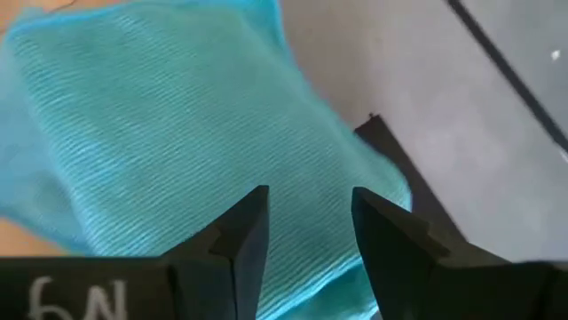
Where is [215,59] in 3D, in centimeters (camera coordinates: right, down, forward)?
(-3.7, -5.3, 15.0)

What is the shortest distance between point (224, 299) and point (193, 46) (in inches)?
5.11

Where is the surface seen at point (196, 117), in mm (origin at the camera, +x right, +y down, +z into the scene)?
(-42, -20, 137)

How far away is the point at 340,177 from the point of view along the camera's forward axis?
0.449 feet

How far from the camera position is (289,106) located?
148 millimetres

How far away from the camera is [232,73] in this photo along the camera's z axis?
14.9 cm

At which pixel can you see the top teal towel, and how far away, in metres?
[160, 133], 0.131 metres

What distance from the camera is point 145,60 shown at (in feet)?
0.46

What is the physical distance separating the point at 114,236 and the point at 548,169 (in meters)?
1.36

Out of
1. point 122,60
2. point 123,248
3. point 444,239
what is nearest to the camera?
point 444,239

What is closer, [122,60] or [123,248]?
[123,248]

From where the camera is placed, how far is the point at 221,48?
15.3cm

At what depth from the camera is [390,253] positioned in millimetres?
76

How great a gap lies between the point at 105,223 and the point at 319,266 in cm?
9.0

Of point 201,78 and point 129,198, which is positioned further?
point 201,78

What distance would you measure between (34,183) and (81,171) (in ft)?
0.18

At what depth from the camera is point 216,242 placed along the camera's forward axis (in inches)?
2.59

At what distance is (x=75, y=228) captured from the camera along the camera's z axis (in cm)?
15.0
